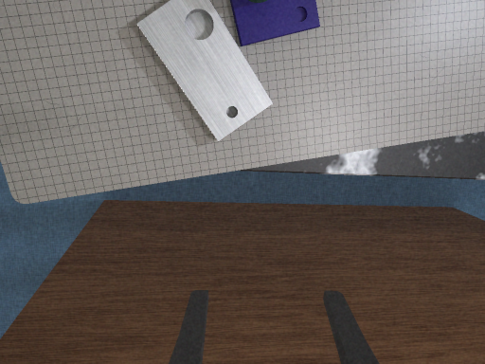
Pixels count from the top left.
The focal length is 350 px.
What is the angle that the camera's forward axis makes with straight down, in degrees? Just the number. 17
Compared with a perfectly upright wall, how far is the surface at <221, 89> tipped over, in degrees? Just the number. 90
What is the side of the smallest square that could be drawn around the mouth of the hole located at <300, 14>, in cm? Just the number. 1.4
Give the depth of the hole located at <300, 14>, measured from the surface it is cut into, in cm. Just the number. 0.4
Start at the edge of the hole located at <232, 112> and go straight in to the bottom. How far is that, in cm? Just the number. 1.4
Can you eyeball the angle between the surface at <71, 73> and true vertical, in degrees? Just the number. 90
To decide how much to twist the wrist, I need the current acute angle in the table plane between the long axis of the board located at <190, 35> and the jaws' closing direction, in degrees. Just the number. 55
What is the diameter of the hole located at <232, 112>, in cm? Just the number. 1.1
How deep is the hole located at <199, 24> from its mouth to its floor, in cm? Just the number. 1.4
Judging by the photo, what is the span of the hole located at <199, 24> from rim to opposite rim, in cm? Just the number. 2.7
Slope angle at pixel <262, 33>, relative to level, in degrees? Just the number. 1
